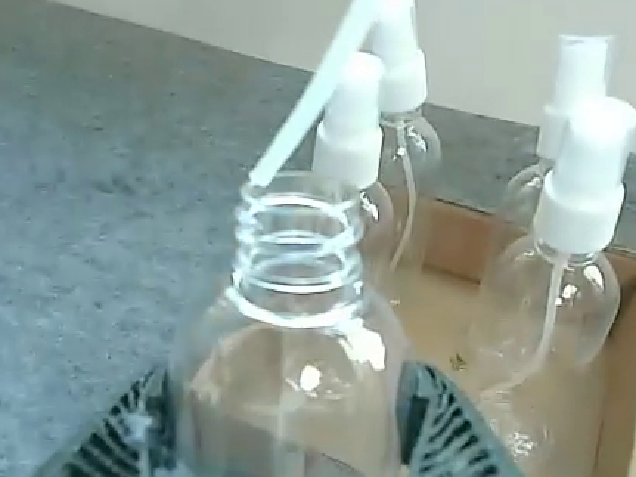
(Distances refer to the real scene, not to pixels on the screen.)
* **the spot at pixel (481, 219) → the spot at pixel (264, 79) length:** 26.0 centimetres.
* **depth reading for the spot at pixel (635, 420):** 23.3 centimetres.
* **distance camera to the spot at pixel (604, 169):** 17.8 centimetres.
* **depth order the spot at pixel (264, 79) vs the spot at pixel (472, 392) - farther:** The spot at pixel (264, 79).
